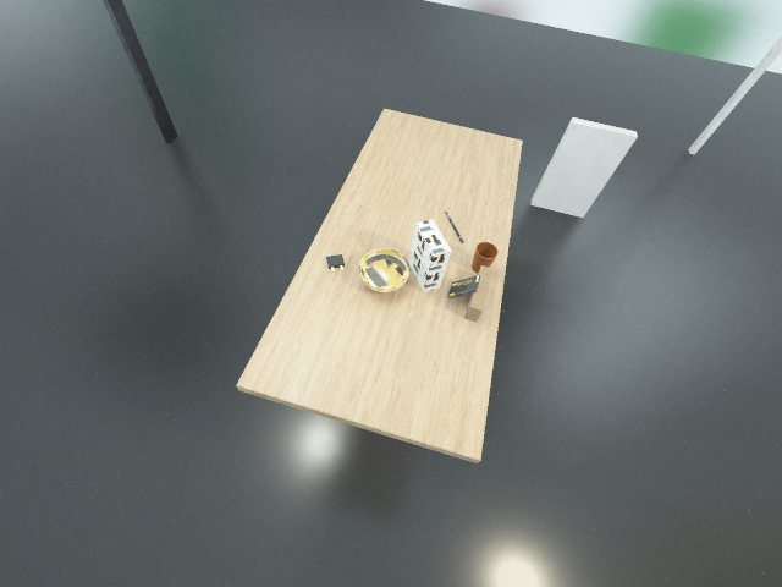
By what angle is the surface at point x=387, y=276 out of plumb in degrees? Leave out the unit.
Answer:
90
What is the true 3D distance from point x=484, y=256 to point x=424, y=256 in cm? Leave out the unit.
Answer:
20.6
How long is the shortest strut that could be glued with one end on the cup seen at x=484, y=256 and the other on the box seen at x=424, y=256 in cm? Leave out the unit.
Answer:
10.3
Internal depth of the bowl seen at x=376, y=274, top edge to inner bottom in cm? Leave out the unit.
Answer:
4.1
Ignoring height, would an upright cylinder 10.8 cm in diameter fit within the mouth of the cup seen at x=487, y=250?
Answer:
no
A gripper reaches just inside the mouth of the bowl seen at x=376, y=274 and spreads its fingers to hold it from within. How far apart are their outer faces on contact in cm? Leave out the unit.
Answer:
11.8
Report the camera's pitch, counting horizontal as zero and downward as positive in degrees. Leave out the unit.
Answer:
55
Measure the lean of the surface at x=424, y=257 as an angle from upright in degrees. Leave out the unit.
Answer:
0
